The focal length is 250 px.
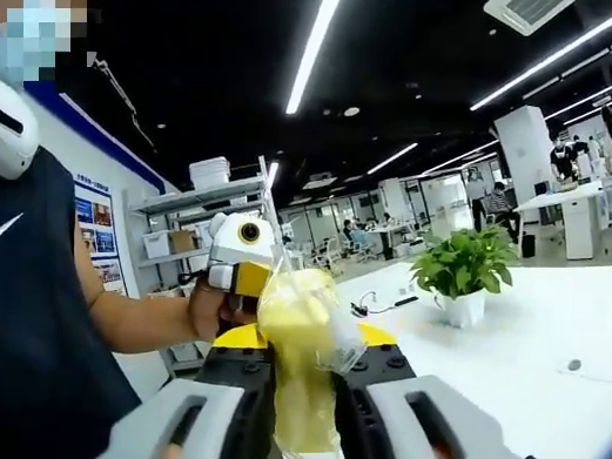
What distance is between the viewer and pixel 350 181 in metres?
5.962

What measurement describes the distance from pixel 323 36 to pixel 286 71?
2.497 feet

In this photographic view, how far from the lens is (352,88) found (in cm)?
272.9

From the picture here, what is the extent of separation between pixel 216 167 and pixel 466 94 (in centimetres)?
394.6

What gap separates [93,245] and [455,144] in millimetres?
6899

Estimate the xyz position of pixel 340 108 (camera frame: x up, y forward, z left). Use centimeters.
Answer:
(170.4, 317.8, -48.5)

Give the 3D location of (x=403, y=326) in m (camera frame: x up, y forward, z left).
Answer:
(-0.373, 0.833, -0.366)

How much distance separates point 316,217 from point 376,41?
4.331 m

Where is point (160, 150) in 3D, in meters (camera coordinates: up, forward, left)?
(1.101, 2.983, 2.099)

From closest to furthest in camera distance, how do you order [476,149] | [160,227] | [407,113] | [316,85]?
1. [316,85]
2. [160,227]
3. [407,113]
4. [476,149]

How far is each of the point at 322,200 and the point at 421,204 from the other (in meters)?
2.499

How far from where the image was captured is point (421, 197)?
5710 mm

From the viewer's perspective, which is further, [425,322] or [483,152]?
[483,152]

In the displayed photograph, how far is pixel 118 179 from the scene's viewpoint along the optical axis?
6.425ft

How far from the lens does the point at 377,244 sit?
5.929 metres

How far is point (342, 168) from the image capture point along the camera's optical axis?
5.557 metres

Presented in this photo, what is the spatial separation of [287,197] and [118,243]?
4047 millimetres

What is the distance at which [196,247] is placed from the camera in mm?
2185

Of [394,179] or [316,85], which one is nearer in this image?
[316,85]

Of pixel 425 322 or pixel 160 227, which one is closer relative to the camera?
pixel 425 322

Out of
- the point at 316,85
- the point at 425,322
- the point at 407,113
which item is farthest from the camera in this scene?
the point at 407,113

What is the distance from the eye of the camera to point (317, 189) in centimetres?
593.0

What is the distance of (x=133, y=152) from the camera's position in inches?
91.36
